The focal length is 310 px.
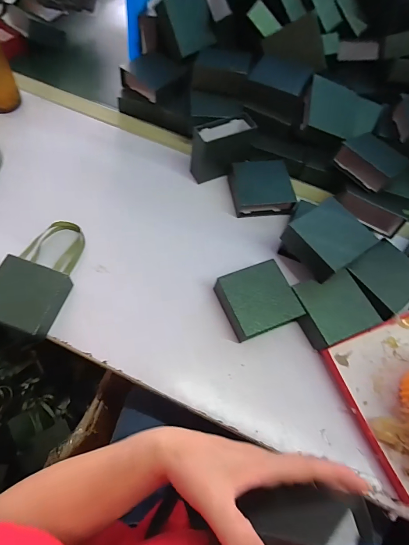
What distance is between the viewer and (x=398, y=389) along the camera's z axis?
429mm

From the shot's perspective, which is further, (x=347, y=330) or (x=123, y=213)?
(x=123, y=213)

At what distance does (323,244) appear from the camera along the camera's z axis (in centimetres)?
43.9

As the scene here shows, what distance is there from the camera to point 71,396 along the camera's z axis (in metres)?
0.79

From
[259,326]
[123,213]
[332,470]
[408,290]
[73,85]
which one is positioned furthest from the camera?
[73,85]

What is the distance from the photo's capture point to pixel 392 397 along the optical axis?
430 mm

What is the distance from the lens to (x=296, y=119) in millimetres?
553

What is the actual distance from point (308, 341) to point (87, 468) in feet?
1.04

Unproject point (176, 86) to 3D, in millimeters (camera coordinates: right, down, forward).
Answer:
(-53, -323, 553)

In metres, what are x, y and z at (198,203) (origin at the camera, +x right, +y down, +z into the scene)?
(-0.015, -0.122, 0.565)

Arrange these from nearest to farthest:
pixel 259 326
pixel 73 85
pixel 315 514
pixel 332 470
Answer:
pixel 332 470 → pixel 315 514 → pixel 259 326 → pixel 73 85

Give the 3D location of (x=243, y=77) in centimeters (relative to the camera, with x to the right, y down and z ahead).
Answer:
(5.9, -31.3, 52.4)

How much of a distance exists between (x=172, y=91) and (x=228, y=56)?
10.8 centimetres

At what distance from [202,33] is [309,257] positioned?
0.48 m

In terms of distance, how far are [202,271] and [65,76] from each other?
0.53 meters

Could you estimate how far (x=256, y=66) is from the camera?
1.793 ft

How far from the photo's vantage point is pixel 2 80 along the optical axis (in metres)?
0.52

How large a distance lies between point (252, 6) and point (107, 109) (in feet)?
1.03

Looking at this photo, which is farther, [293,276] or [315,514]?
[293,276]

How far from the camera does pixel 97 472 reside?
27.3cm

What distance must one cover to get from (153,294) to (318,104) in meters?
0.42

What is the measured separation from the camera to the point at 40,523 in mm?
263

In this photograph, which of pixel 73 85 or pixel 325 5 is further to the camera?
pixel 73 85
